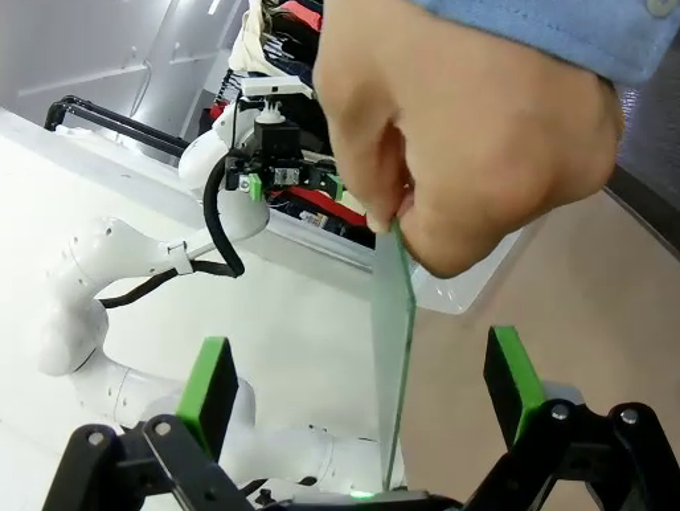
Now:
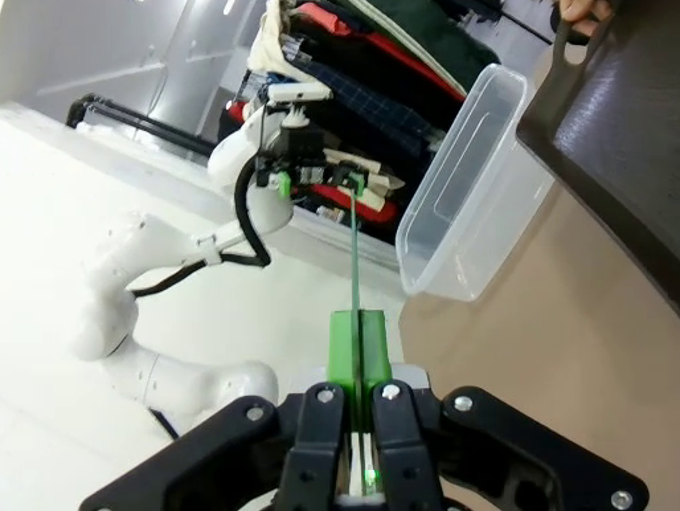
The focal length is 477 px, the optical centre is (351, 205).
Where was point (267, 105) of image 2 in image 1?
[240, 100]
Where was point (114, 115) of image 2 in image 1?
[93, 118]
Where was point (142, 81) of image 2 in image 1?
[124, 83]
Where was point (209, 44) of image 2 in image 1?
[193, 46]
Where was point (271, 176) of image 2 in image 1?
[241, 178]
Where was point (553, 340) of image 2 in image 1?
[550, 361]
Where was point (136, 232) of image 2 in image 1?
[103, 238]
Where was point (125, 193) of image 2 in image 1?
[102, 197]
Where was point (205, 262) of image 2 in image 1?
[176, 271]
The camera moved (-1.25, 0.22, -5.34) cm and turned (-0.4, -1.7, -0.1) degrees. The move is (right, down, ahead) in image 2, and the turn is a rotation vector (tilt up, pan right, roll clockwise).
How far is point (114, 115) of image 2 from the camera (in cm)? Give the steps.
Same point in image 1: (93, 118)
Lens distortion: too large to triangulate
Depth ~ 204.6 cm
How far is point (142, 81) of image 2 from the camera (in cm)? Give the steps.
Same point in image 1: (124, 83)
Lens distortion: too large to triangulate
Depth ~ 360.6 cm
